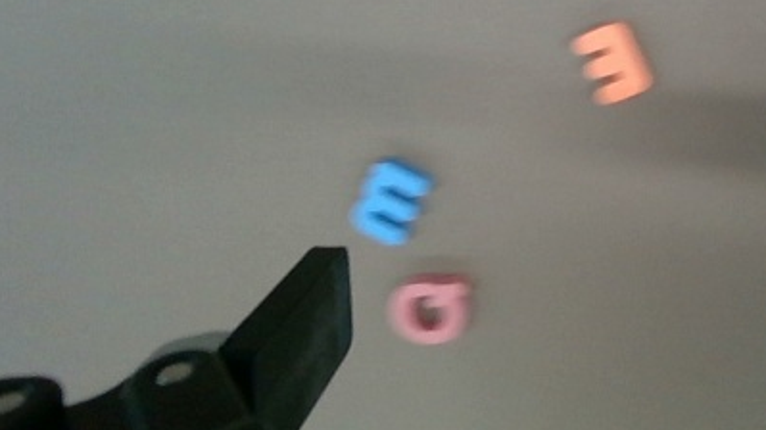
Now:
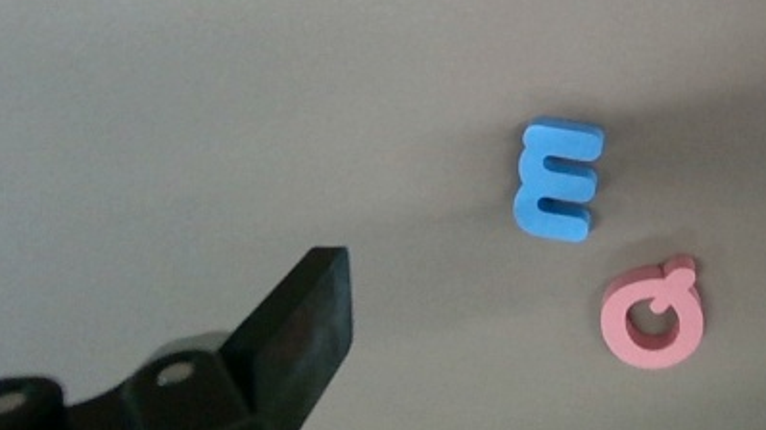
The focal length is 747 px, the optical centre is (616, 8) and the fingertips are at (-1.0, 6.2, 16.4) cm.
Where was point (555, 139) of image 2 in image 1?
[395, 176]
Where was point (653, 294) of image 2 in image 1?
[435, 294]
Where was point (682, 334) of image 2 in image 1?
[446, 327]
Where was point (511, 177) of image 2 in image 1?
[354, 192]
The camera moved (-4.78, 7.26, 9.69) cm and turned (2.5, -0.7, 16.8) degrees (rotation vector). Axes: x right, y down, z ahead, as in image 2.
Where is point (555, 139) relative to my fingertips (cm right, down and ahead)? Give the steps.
In image 1: (395, 176)
Lens distortion: small
Corrected for the turn = (395, 176) rotated by (-2.5, 0.7, -16.8) degrees = (465, 266)
Disparity in y = 266 - 139 = 127 px
Pixels from centre = 266 - 8 = 258 px
Depth = (focal length · move down - pixels from centre · move ahead) / disparity = (747 · 7.26 - 258 · 9.69) / 127 = (5423.22 - 2500.02) / 127 = 2923.2 / 127 = 23.0 cm
Right of the camera = (x - centre x) · depth / focal length = (555 - 616) · 23.0 / 747 = -1.9 cm
Down from the camera = (y - centre y) · depth / focal length = (139 - 8) · 23.0 / 747 = 4.0 cm
Offset = (right, down, depth) - fingertips = (-1.9, 4.0, 23.0) - (-1.0, 6.2, 16.4) = (-0.9, -2.2, 6.6) cm
Between the fingers? no
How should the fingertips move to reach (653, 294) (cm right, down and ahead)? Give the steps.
In image 1: (435, 294)
Lens distortion: small
Corrected for the turn = (435, 294) rotated by (-2.5, 0.7, -16.8) degrees = (538, 371)
Disparity in x = 538 - 653 = -115 px
Pixels from centre = 538 - 616 = -78 px
Depth = (focal length · move right - pixels from centre · move ahead) / disparity = (747 · (-4.78) - (-78) · 9.69) / (-115) = (-3570.66 - (-755.82)) / (-115) = -2814.84 / (-115) = 24.5 cm
Right of the camera = (x - centre x) · depth / focal length = (653 - 616) · 24.5 / 747 = 1.2 cm
Down from the camera = (y - centre y) · depth / focal length = (294 - 8) · 24.5 / 747 = 9.4 cm
Offset = (right, down, depth) - fingertips = (1.2, 9.4, 24.5) - (-1.0, 6.2, 16.4) = (2.2, 3.2, 8.1) cm
Between the fingers? no
